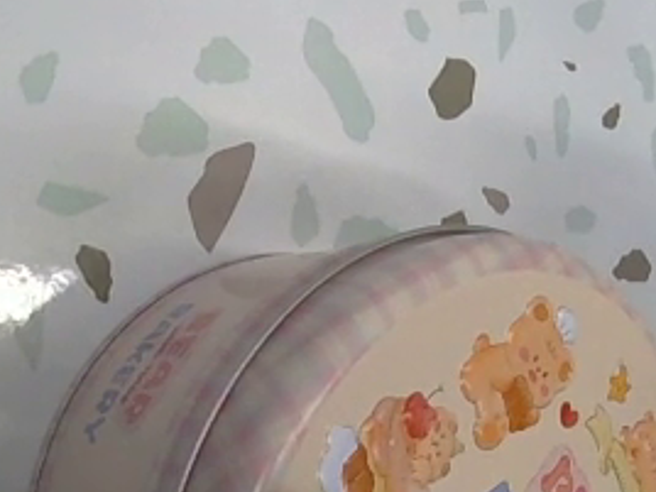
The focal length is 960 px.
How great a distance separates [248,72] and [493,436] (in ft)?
0.35

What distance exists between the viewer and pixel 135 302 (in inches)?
8.19

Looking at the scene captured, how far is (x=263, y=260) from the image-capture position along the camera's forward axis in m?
0.21

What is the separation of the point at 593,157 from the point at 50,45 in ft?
0.56

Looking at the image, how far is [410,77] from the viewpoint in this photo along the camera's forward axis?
25.9 cm

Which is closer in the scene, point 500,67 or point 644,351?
point 644,351

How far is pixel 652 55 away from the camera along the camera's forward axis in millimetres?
321

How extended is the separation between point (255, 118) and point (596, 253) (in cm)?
12.6

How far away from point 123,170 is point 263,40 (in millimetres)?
49

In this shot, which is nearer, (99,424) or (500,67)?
(99,424)

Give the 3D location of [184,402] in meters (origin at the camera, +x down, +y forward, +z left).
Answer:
(0.026, 0.154, 0.024)

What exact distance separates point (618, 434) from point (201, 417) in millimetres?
90

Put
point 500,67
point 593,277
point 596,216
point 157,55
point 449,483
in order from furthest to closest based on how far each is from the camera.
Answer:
1. point 596,216
2. point 500,67
3. point 157,55
4. point 593,277
5. point 449,483

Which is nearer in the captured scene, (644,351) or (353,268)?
(353,268)

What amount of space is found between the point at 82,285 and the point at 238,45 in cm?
6.8

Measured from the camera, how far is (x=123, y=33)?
0.695 ft

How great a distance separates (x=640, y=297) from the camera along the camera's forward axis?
0.31 metres

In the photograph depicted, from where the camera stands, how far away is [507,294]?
16.9cm

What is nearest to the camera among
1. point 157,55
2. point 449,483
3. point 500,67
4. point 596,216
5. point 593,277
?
point 449,483

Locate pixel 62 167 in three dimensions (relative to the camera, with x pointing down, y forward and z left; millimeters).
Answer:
(-16, 201, 55)

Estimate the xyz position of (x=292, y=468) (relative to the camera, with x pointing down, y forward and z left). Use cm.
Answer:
(3.3, 13.8, 0.5)

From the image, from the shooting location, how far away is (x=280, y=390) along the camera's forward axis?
143 millimetres

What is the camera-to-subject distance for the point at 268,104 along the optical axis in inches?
9.15
